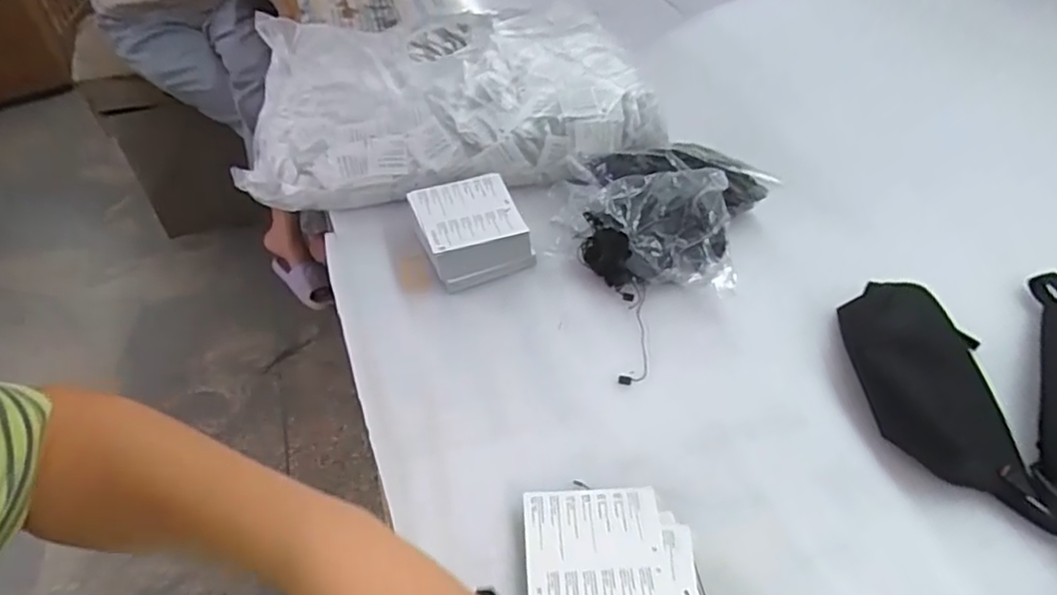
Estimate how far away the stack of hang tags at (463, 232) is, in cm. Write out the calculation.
Opposite edges: (456, 181), (490, 281)
Actual size ~ 10.1 cm
Size in pixels = sqrt((490 - 456)**2 + (281 - 181)**2) = 106 px
Focal length ~ 650 px
Depth = focal length * actual size / size in pixels = 650 * 10.1 / 106 = 61.9 cm
